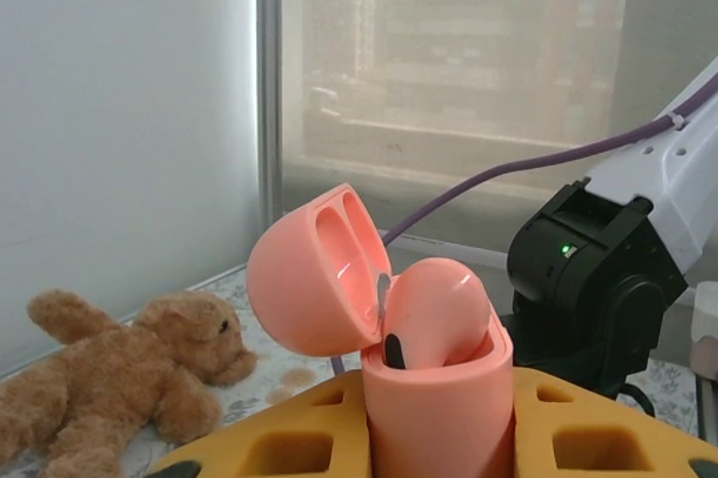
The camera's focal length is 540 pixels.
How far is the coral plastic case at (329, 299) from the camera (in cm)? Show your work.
Actual span ~ 2.2 cm
Opposite edges: (287, 215), (355, 350)
Span in pixels = sqrt((355 - 287)**2 + (350 - 215)**2) = 151 px
Distance from the camera = focal length * actual span / span in pixels = 540 * 2.2 / 151 = 7.9 cm
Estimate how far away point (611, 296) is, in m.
0.263
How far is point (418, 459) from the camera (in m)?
0.069
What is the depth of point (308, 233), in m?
0.076
